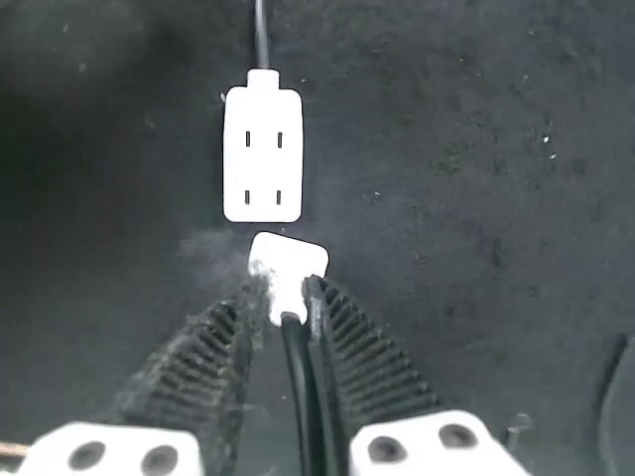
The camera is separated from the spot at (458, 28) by 18 centimeters.
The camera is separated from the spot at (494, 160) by 20 centimeters.
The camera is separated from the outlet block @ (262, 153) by 17 centimeters.
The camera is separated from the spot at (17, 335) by 19 centimeters.
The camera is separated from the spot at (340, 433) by 8 centimeters.
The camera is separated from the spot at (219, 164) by 18 centimeters.
